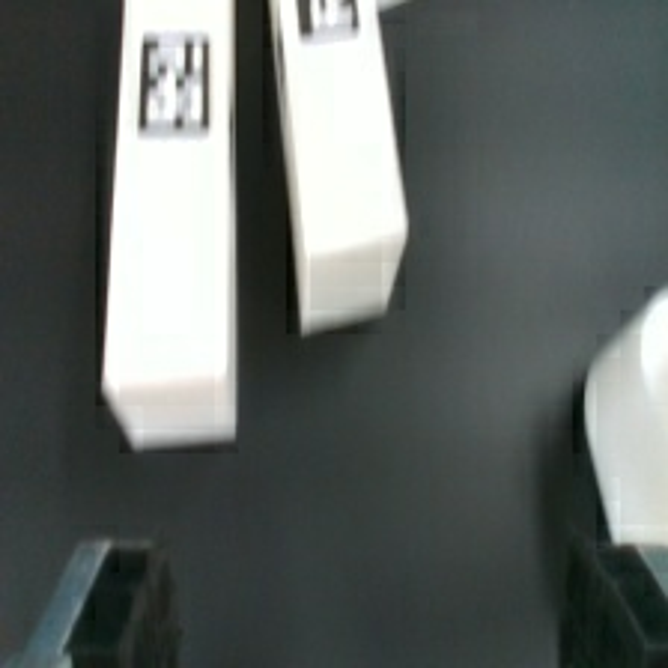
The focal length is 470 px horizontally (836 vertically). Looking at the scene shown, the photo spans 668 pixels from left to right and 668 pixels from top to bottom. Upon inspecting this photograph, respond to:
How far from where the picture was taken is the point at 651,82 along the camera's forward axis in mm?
203

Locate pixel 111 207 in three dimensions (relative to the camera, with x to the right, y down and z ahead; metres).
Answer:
(-0.077, -0.023, 0.161)

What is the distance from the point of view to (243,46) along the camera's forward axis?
0.181 m

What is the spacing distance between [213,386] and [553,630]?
11.3 centimetres

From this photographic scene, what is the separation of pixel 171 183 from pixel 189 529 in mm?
58

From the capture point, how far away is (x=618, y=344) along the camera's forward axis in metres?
0.158

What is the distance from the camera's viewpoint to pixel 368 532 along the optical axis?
5.84 inches

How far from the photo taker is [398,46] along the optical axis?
19.0 cm

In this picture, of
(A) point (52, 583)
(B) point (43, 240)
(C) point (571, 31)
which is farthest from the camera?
(C) point (571, 31)

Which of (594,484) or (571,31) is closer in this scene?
(594,484)

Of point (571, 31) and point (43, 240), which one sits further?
point (571, 31)

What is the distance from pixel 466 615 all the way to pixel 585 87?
134 mm

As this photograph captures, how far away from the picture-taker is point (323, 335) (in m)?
0.160

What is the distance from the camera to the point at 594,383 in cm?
16.7

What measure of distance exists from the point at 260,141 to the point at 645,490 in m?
0.144

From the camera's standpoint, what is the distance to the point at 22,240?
0.155m

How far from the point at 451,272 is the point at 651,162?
9.4cm

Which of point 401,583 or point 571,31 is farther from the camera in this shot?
point 571,31

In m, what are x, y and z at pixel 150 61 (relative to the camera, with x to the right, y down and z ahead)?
(-0.055, -0.044, 0.138)

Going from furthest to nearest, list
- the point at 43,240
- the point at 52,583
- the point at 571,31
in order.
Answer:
the point at 571,31, the point at 43,240, the point at 52,583

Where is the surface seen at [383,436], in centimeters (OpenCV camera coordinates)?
(1.5, 2.0, 15.6)

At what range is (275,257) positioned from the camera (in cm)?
16.4

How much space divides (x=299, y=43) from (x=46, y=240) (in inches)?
3.59
